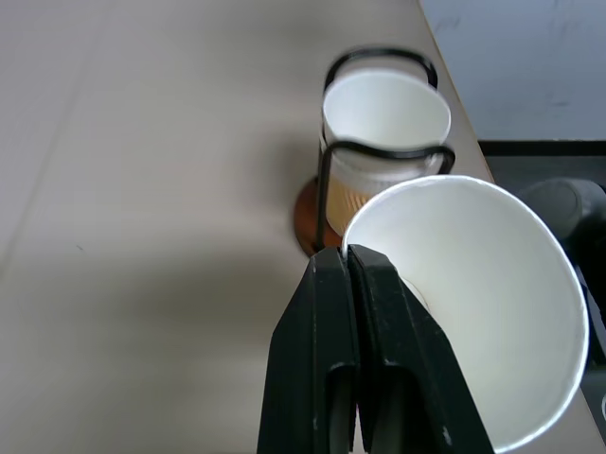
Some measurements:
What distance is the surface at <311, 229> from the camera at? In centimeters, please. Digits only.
29.6
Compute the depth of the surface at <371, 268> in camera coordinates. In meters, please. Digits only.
0.076
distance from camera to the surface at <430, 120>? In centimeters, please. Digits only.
23.5
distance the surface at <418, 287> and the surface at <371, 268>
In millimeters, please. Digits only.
94
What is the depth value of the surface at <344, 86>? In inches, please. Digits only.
9.1
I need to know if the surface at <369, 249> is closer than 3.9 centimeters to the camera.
No
